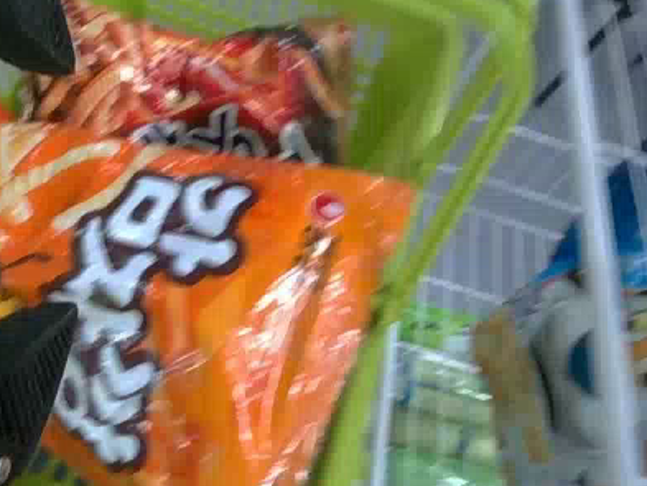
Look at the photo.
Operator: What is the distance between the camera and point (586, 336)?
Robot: Roughly 17.9 inches.
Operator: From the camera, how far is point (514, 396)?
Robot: Roughly 19.7 inches.
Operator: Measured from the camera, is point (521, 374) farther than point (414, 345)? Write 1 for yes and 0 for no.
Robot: 0
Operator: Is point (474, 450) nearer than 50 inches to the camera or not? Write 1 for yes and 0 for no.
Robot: 1
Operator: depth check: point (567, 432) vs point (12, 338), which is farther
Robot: Point (567, 432).
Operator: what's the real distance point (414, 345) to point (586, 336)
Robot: Roughly 13.4 inches.
